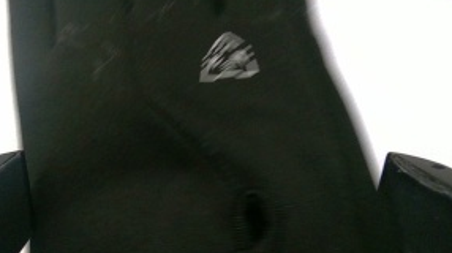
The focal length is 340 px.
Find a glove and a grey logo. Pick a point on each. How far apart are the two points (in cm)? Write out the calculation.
Glove: at (193, 190), depth ≈ 9.1 cm
Grey logo: at (228, 57), depth ≈ 10.9 cm
Gap in the image plane ≈ 4.3 cm
Depth gap = 10.9 − 9.1 = 1.8 cm
Distance = √(gap in the image plane² + depth gap²) = √(4.3² + 1.8²) = 4.7 cm
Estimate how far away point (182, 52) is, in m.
0.109
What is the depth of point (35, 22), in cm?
11.7
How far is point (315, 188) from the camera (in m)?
0.091
